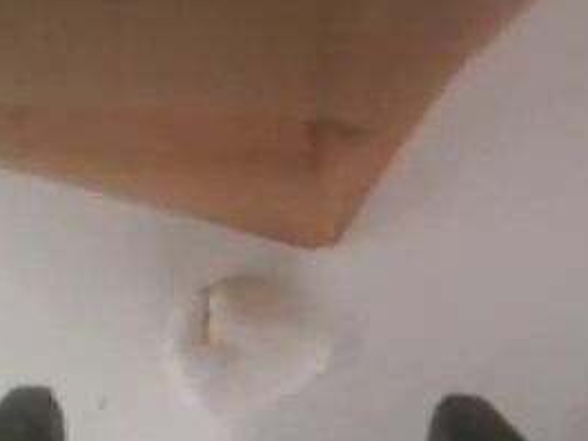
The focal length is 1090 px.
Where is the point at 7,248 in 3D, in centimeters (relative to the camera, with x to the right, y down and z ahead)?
(-4.2, 0.4, 15.9)

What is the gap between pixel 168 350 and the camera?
15.9 centimetres

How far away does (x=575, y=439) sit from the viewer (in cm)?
15.9

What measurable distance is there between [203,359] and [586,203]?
6.0cm

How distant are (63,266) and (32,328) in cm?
1.0

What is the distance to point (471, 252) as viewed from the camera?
0.526 feet

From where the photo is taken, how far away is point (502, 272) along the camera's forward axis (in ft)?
0.53

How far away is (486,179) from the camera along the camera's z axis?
161 mm

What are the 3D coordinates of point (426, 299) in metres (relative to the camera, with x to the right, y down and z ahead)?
(0.019, 0.011, 0.160)

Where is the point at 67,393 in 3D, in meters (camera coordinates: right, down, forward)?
(-0.033, 0.025, 0.158)

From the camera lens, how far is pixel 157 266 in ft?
0.52

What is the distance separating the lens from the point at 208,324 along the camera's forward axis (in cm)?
15.9

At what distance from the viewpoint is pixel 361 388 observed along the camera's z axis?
0.520ft

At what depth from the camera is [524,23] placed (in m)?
0.16
